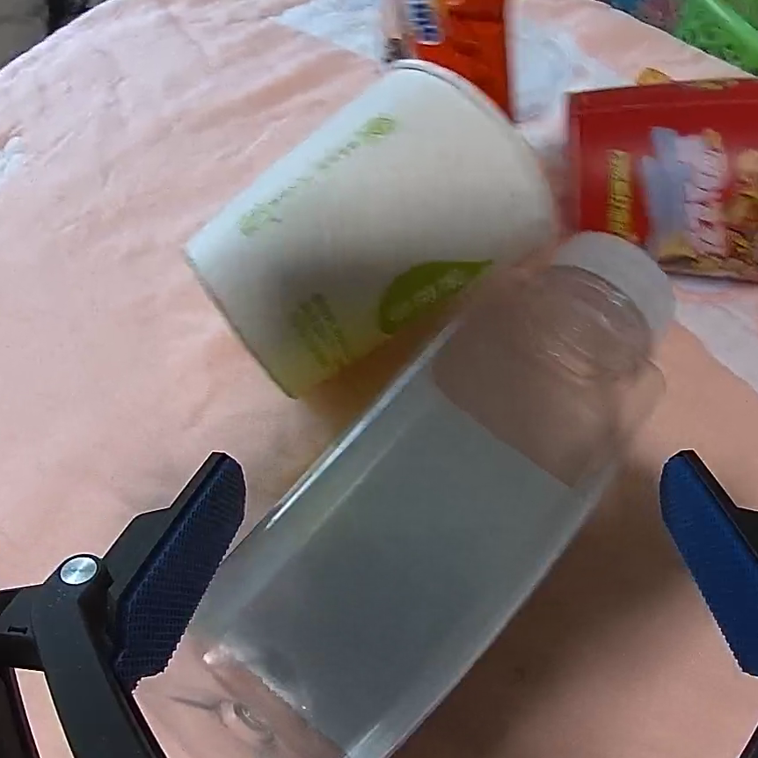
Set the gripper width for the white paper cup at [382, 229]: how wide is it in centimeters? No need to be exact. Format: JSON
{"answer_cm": 6}

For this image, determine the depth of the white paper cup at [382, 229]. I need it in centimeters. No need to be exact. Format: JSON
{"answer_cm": 12}

